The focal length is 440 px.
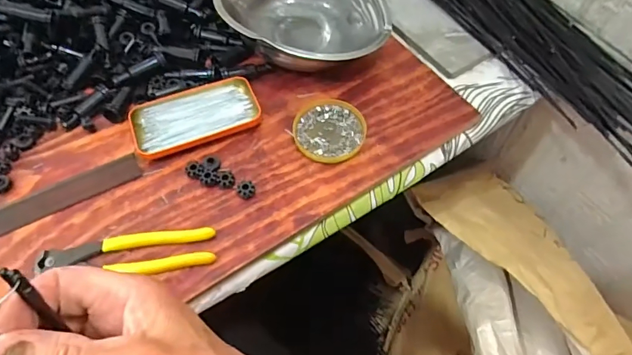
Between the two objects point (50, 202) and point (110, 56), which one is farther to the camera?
point (110, 56)

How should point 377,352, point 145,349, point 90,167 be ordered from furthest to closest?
point 377,352 → point 90,167 → point 145,349

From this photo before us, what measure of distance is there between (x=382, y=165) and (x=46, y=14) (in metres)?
0.431

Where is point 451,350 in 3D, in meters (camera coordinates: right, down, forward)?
(0.284, 0.362, 0.919)

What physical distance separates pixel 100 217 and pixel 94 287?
0.895 ft

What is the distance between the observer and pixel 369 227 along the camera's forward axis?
120.3cm

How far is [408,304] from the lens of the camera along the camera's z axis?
97.4 cm

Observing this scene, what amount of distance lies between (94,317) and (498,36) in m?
0.590

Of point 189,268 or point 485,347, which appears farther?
point 485,347

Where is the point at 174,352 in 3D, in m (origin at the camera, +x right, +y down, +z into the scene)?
(-0.064, 0.079, 0.198)

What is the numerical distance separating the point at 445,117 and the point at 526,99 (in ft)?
0.440

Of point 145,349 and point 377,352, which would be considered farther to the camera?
point 377,352

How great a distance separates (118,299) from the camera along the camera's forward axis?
21.6 centimetres

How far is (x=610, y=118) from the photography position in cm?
52.0

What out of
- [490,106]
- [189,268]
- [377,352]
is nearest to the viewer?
[189,268]

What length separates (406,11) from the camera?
0.636 m

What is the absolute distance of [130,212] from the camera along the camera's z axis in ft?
1.521

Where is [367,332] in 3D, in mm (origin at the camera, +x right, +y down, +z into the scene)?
(128, 383, 1088)

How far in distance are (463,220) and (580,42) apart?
11.79 inches

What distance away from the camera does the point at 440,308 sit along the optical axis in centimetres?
91.9

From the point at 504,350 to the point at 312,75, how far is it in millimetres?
434

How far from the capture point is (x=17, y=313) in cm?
19.4

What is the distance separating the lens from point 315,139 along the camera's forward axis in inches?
20.05
